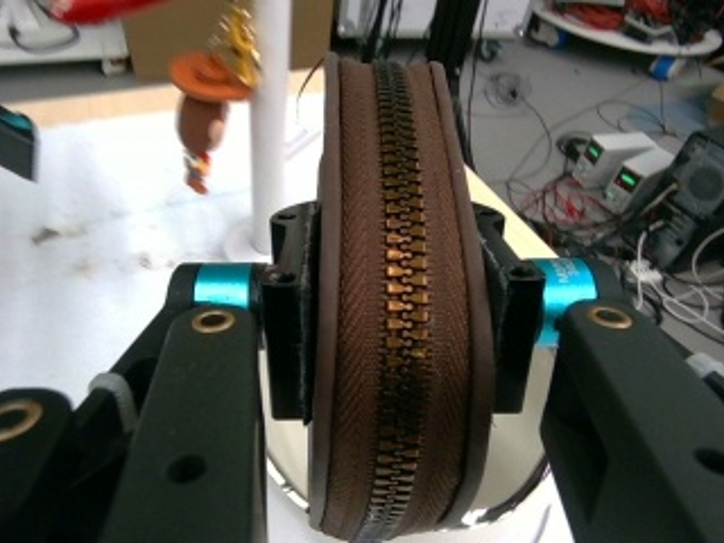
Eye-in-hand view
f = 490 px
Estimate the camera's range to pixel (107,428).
6.8 centimeters.
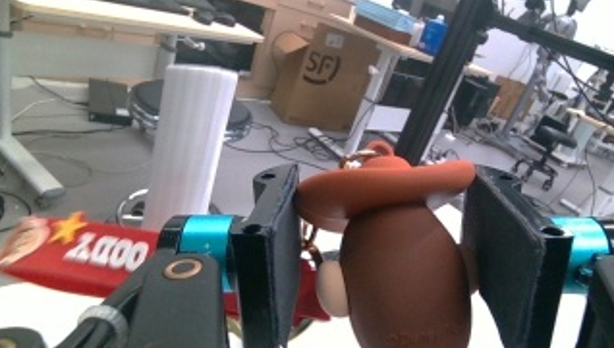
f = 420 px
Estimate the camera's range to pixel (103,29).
170.4 centimeters.
